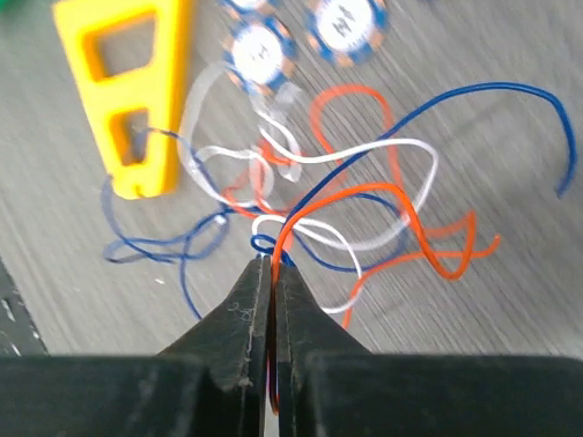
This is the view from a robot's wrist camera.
1. Which is the closer of the two, the point at [316, 287] or the point at [152, 207]?
the point at [316, 287]
2. The point at [228, 348] — depth?
approximately 8.3 cm
3. Which is closer: the point at [369, 222], the point at [152, 124]?
the point at [369, 222]
4. What depth does the camera see the point at [260, 34] at?
approximately 26.3 cm
5. The point at [220, 128] is how far from the camera?
approximately 28.4 cm
6. Calculate the distance from the point at [316, 287] to the point at [260, 34].
approximately 13.7 cm
